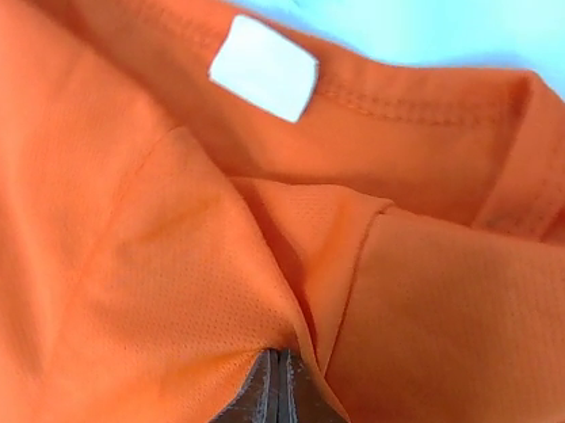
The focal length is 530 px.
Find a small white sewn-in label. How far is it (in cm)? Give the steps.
Pixel: (256, 65)
Edge pixels: (223, 45), (311, 92)
Span in the image = sqrt((311 - 223)**2 + (92 - 45)**2) = 100 px
Real span ~ 2.6 cm
Depth = focal length * real span / span in the image = 530 * 2.6 / 100 = 13.8 cm
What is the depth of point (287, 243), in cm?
13.5
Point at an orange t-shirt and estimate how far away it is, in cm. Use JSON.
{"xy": [100, 229], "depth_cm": 14.3}
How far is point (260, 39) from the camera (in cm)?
13.1
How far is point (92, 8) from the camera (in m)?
0.145
